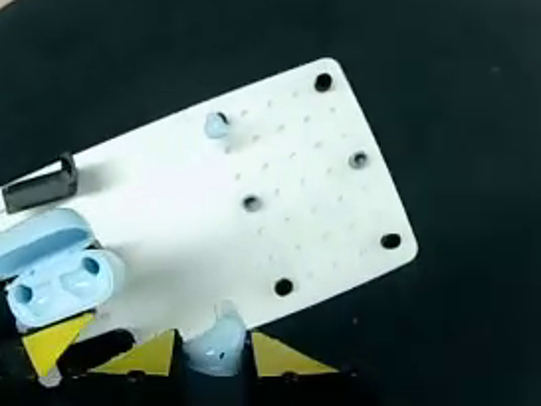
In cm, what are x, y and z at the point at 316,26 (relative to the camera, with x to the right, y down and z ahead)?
(3.9, -13.7, 30.6)

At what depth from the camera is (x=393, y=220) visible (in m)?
0.287

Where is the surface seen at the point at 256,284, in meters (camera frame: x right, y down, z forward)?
(-0.009, 0.055, 0.279)

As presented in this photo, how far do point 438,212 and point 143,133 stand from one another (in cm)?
22.5

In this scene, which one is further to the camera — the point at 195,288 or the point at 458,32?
the point at 458,32

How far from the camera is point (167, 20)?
302mm

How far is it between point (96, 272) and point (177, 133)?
5.98 inches

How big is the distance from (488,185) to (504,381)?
0.164m

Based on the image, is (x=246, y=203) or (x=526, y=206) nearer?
(x=246, y=203)

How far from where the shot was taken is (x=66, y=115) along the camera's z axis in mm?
291

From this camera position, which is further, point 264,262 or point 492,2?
point 492,2

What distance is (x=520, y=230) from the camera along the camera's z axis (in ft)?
0.986

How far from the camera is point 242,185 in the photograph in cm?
28.4

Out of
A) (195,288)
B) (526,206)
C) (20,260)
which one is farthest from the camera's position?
(526,206)

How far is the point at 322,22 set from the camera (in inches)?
12.08

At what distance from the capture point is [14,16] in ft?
0.979

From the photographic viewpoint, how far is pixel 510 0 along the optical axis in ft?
1.050

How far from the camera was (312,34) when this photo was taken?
30.5 centimetres

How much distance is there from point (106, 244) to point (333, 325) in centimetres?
17.1

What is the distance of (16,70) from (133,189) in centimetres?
15.6

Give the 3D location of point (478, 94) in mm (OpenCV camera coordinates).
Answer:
(175, -86, 308)

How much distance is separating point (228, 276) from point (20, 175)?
0.181 m

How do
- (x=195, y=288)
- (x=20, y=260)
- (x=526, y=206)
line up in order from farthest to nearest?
(x=526, y=206) > (x=195, y=288) > (x=20, y=260)
